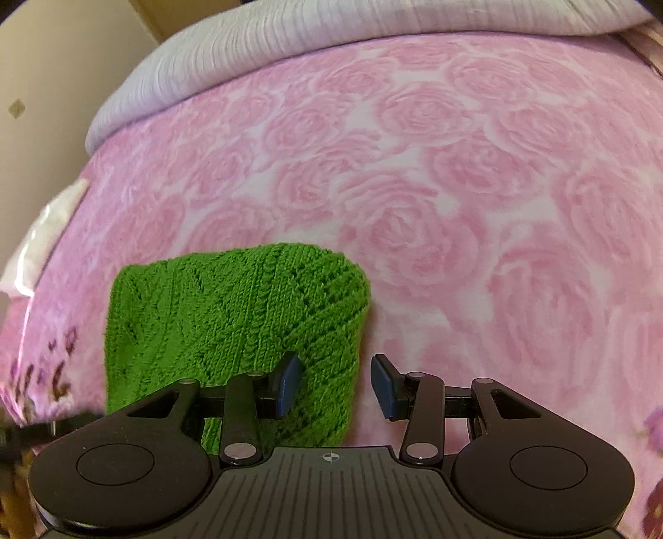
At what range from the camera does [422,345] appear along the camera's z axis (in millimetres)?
186

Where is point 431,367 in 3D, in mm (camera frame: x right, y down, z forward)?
(61, 47, 177)

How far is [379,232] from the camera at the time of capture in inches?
9.51

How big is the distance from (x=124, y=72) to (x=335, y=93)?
2058 millimetres

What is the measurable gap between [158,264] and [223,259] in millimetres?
65

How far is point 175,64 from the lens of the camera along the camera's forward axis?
545mm

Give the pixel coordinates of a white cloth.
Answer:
(46, 231)

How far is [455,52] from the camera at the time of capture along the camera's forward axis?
355 millimetres

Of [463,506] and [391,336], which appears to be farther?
[391,336]

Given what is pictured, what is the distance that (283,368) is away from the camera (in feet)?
0.353

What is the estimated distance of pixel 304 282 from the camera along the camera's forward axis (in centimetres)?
15.2

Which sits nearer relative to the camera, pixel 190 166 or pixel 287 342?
pixel 287 342

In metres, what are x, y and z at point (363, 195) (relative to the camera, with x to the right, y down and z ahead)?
(0.030, -0.085, 0.269)

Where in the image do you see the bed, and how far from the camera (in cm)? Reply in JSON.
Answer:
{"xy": [289, 42], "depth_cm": 46.5}

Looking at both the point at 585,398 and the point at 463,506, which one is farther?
the point at 585,398

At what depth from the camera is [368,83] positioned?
14.57 inches

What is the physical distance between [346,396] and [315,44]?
61.9 cm

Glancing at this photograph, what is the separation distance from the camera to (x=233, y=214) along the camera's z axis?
1.029 feet

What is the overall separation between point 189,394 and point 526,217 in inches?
9.80
